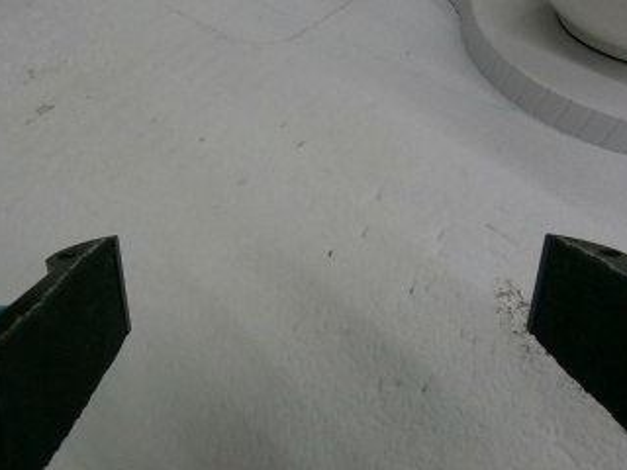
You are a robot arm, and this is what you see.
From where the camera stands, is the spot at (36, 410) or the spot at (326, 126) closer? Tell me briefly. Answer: The spot at (36, 410), I think.
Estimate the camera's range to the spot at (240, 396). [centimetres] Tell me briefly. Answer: Approximately 12.8 centimetres.
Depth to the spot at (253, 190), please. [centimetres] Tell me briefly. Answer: 17.3 centimetres or so.
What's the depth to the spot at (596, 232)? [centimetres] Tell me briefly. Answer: Roughly 16.7 centimetres.
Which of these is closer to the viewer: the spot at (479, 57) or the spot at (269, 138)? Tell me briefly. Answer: the spot at (269, 138)
